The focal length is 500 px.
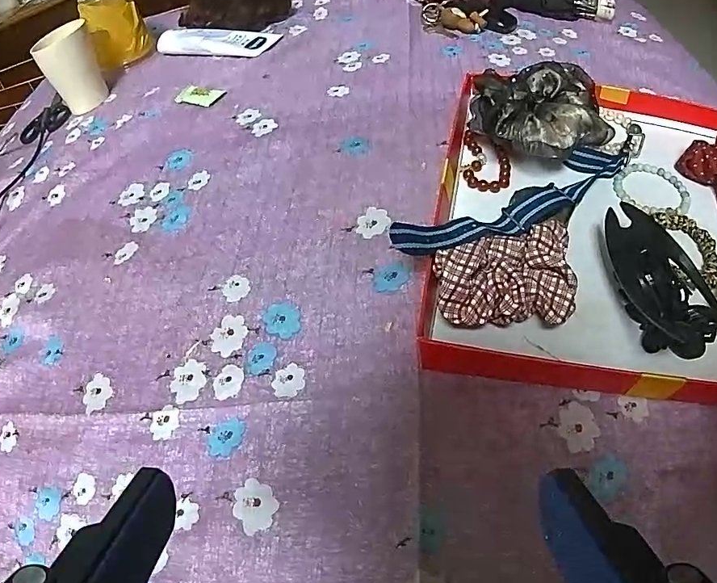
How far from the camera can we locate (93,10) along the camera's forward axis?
0.482 meters

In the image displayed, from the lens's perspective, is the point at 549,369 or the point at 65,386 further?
the point at 65,386

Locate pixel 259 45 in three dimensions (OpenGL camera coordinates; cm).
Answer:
(-11.2, 28.4, -51.3)

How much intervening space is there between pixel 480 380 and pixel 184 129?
0.353 m

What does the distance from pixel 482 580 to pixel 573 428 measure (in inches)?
3.50

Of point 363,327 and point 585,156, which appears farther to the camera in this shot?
point 585,156

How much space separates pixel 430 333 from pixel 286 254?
4.39 inches

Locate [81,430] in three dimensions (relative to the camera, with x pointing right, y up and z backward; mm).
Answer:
(-168, -80, -257)

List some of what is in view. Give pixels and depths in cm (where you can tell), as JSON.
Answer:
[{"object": "red tray", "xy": [622, 373], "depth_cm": 21.4}, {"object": "yellow jar", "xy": [115, 24], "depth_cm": 50.6}, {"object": "grey scrunchie", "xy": [533, 109], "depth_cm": 30.3}, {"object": "plaid scrunchie", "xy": [505, 278], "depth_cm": 24.5}, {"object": "pale bead bracelet", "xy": [650, 186]}, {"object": "paper cup", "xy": [70, 65], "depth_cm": 45.0}]

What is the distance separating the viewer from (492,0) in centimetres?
50.9

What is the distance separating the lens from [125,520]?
3.25 inches

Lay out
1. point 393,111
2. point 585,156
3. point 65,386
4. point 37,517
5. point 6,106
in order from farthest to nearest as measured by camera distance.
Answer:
point 6,106, point 393,111, point 585,156, point 65,386, point 37,517

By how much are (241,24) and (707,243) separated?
21.46 inches

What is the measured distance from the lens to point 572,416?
0.231 m

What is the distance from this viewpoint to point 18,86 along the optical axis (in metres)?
0.893

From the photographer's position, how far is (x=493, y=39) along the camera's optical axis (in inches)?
18.96

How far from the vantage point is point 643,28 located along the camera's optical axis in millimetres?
490

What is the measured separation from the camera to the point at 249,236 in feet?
1.096
